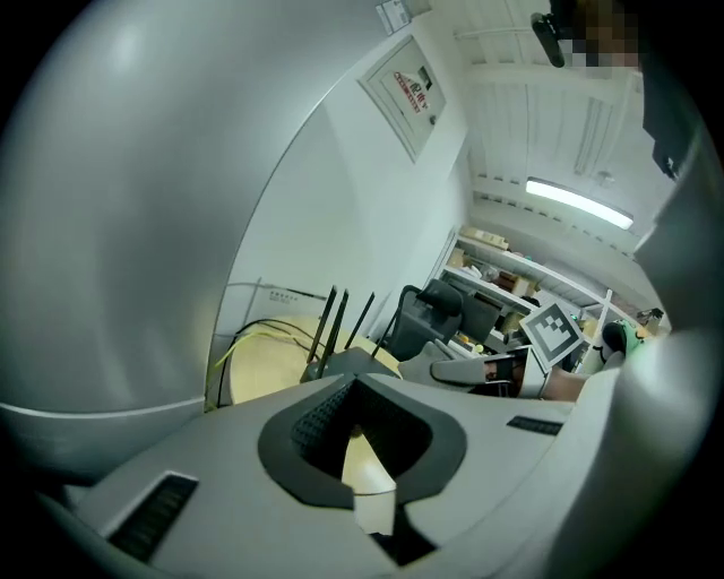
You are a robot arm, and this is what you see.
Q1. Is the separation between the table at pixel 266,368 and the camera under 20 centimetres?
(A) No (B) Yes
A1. (A) No

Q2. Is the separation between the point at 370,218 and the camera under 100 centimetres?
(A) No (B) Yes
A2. (B) Yes

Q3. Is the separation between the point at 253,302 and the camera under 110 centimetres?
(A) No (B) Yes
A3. (B) Yes

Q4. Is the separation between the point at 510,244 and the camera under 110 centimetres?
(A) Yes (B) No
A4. (B) No

